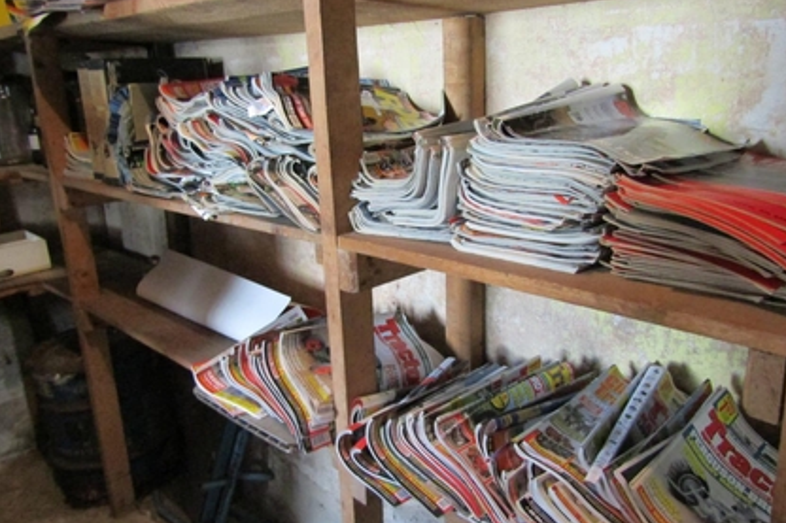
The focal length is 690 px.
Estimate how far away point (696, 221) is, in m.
0.96
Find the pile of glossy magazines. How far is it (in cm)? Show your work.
Location: (579, 472)
Endpoints: (352, 416), (768, 514)
Size in pixels = sqrt((768 - 352)^2 + (514 - 416)^2) = 427 px
Real size: about 76.5 cm
Depth = focal length * real size / size in pixels = 690 * 76.5 / 427 = 123.6 cm
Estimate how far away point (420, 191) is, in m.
1.27
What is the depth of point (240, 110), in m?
1.62
